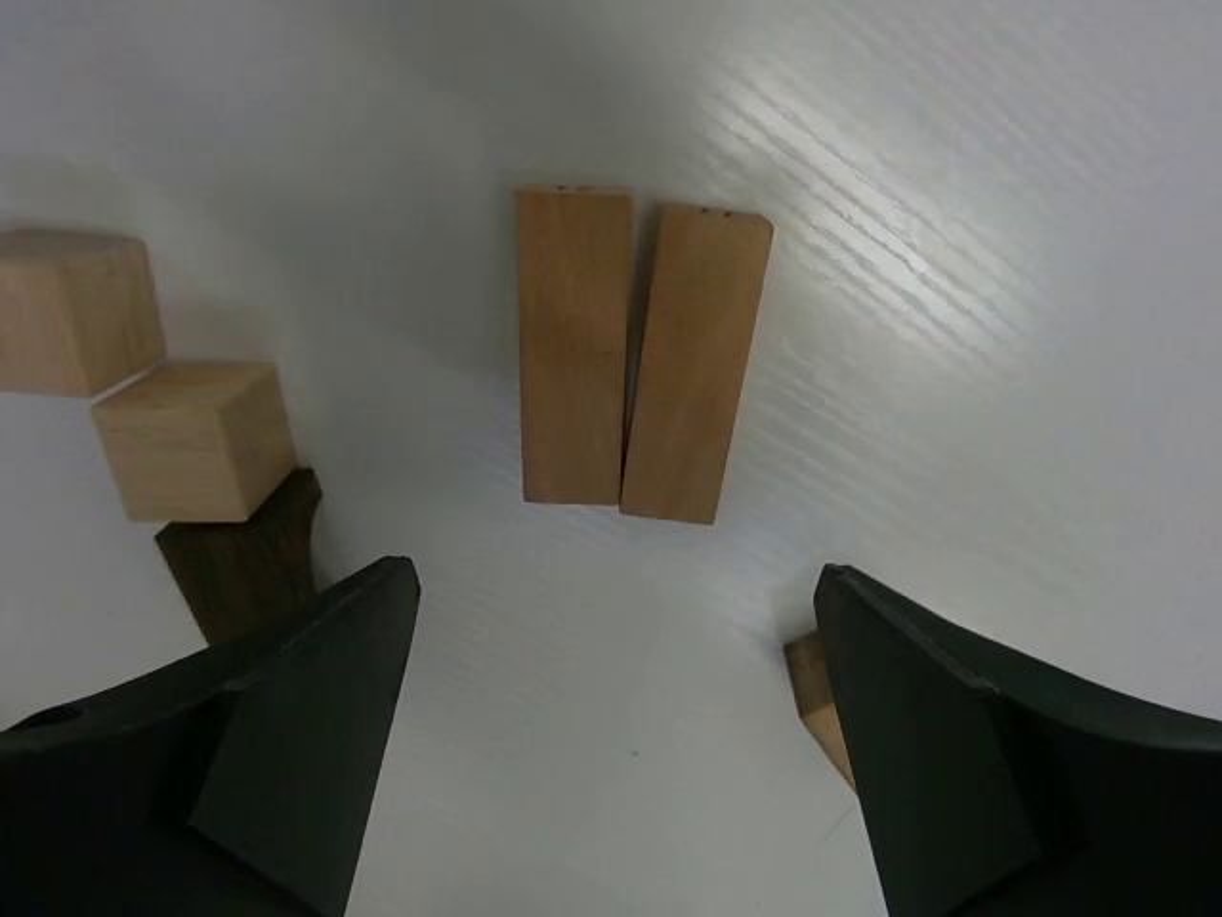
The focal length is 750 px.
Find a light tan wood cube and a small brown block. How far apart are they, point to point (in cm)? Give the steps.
Light tan wood cube: pixel (197, 440), depth ≈ 16.7 cm
Small brown block: pixel (711, 266), depth ≈ 16.4 cm
Gap across the image ≈ 12.1 cm
Depth gap = 16.7 − 16.4 = 0.3 cm
Distance = √(gap across the image² + depth gap²) = √(12.1² + 0.3²) = 12.1 cm
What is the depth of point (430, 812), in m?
0.26
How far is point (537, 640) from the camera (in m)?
0.23
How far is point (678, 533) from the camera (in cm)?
20.9
